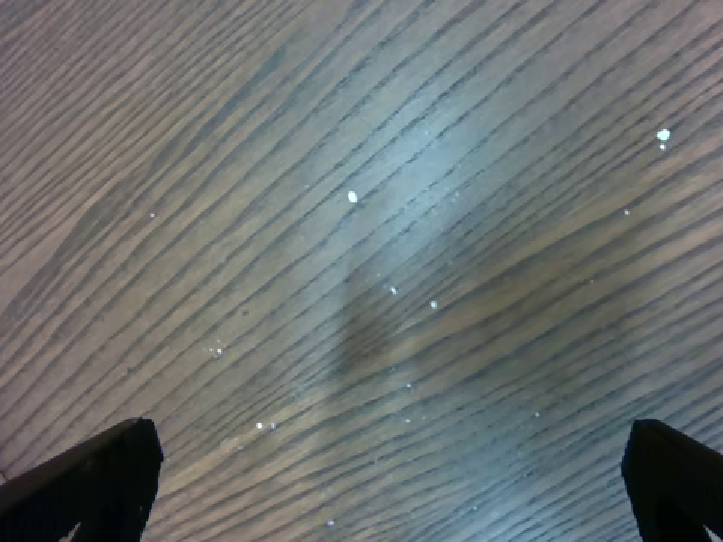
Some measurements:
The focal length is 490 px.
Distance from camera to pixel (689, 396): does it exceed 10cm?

Yes

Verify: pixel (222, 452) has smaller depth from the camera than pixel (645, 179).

No

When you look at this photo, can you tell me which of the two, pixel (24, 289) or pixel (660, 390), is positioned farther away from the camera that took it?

Pixel (24, 289)

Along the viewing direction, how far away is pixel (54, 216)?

~22.6cm

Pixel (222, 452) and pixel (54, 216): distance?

~13.1cm

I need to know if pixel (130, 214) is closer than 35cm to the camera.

Yes

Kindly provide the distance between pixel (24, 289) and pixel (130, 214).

~6.7cm

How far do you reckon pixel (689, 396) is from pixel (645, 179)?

~8.3cm

